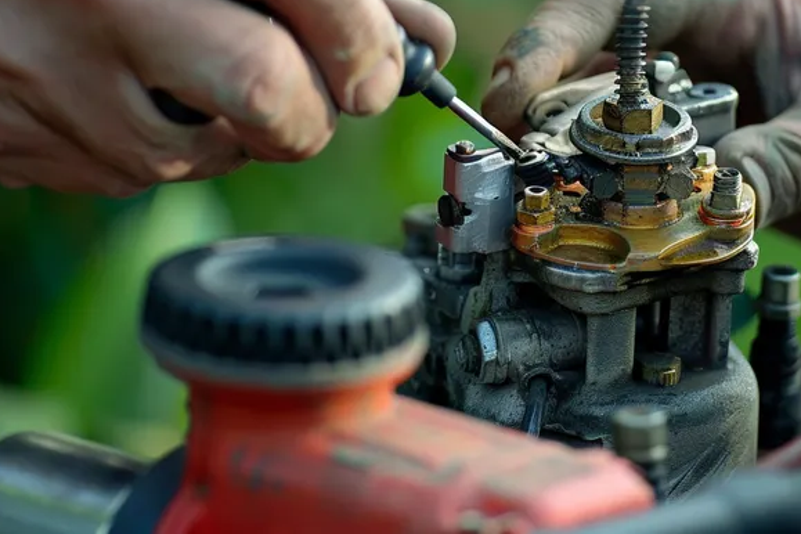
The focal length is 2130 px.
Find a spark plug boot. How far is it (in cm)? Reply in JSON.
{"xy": [780, 360], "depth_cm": 63.0}
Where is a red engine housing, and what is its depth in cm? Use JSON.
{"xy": [381, 468], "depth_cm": 44.7}
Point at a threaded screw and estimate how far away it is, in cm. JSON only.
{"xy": [632, 56], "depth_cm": 57.8}
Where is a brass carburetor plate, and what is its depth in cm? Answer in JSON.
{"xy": [639, 204], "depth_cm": 56.8}
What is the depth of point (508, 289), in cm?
58.8
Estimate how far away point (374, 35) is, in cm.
54.2
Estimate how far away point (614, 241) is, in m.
0.568
